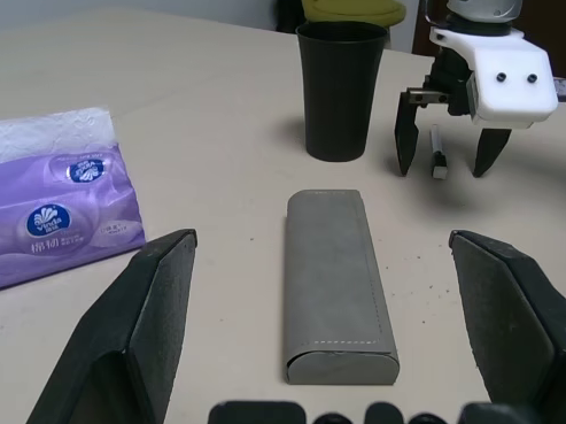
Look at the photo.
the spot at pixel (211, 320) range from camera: 27.6 centimeters.
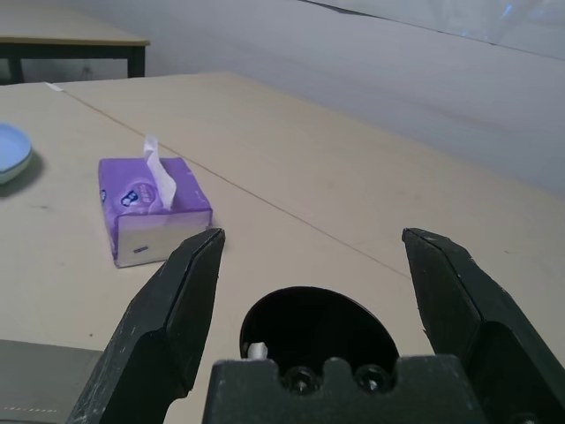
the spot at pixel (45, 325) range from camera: 27.4 centimeters.
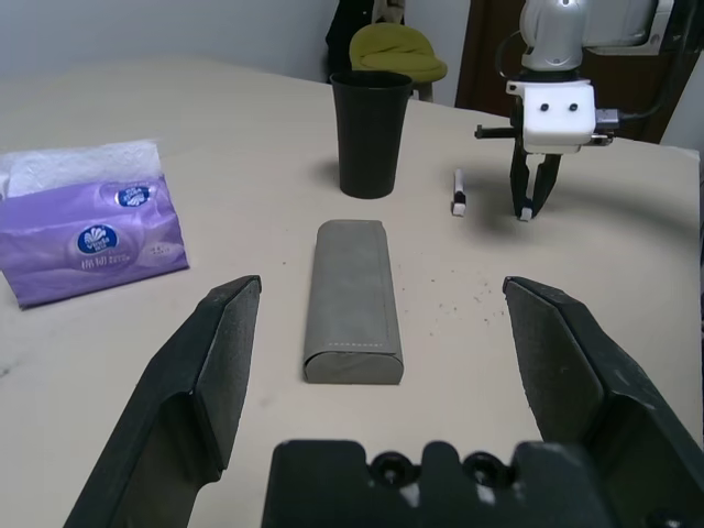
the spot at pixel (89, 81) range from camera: 87.4 centimeters.
